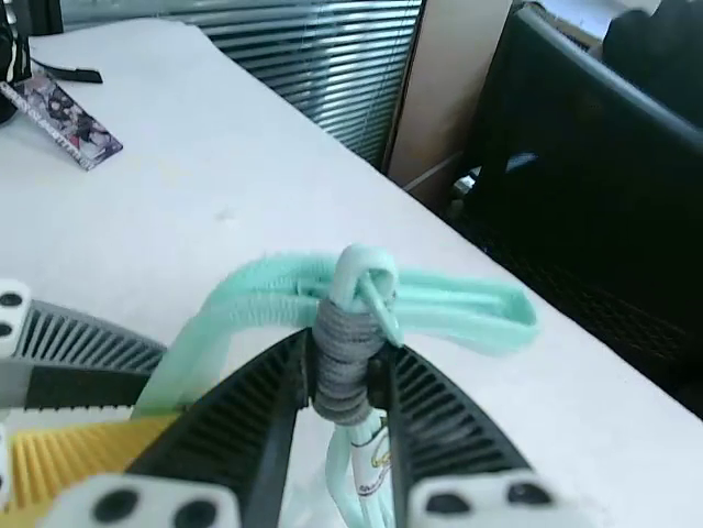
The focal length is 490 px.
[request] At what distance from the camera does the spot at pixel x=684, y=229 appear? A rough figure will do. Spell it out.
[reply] Fifty-eight centimetres
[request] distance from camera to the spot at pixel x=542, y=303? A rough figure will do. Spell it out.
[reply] Fifty centimetres
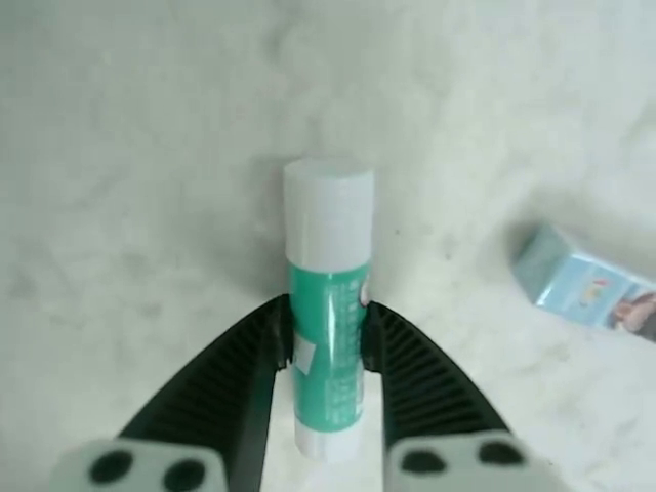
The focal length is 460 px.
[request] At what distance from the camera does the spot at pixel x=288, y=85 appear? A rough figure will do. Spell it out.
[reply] Eleven centimetres
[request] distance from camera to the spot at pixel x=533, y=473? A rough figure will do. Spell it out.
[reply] Seven centimetres
